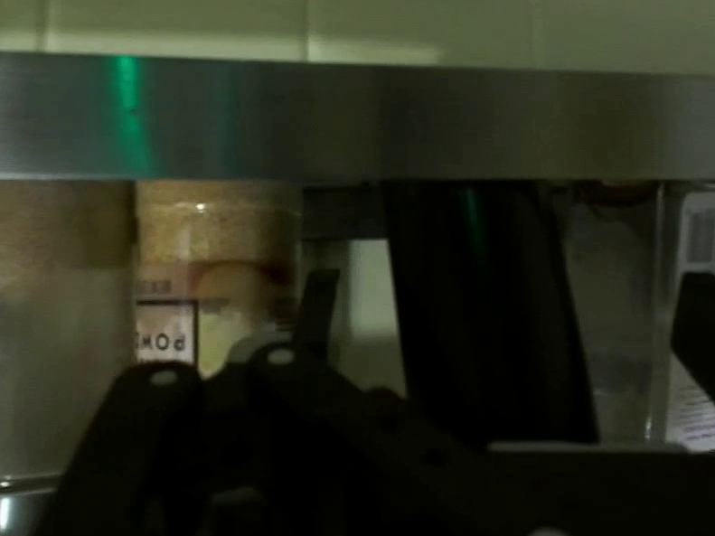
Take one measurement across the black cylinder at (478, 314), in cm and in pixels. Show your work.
True size ~ 3.7 cm
Edge pixels: (398, 326), (571, 301)
Apparent size = sqrt((571 - 398)**2 + (326 - 301)**2) = 175 px
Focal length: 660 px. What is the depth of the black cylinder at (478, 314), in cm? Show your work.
Distance = focal length * true size / apparent size = 660 * 3.7 / 175 = 14.0 cm
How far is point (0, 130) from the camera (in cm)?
11.9
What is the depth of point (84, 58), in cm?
12.3
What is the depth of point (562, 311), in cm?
14.1
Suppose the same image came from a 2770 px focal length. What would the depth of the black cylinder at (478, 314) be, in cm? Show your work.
Distance = focal length * true size / apparent size = 2770 * 3.7 / 175 = 58.6 cm
